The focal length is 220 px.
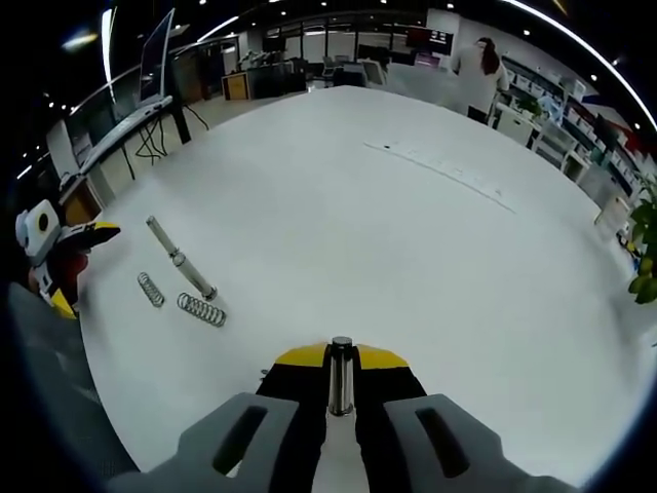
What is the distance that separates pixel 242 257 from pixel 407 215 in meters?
0.189

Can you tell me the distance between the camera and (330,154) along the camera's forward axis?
1.102 ft

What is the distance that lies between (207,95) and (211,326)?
6.755 m

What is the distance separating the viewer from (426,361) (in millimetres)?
146

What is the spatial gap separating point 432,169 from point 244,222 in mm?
297

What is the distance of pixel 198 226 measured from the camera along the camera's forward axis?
0.770ft

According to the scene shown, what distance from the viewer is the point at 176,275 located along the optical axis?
0.621ft

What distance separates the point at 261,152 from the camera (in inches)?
13.76

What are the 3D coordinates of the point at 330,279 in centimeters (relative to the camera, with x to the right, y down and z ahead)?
(-0.6, 2.6, 19.2)

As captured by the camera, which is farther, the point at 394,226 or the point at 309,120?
the point at 309,120

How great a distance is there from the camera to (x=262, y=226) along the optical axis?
0.232 meters

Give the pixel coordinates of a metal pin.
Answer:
[341, 383]

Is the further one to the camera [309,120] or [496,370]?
[309,120]

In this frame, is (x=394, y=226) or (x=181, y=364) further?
(x=394, y=226)

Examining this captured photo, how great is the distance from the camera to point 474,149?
1.339 ft

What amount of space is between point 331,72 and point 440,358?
5.543 metres

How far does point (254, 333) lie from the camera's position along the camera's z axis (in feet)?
0.524

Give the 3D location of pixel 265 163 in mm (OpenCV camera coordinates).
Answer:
(-117, -142, 322)
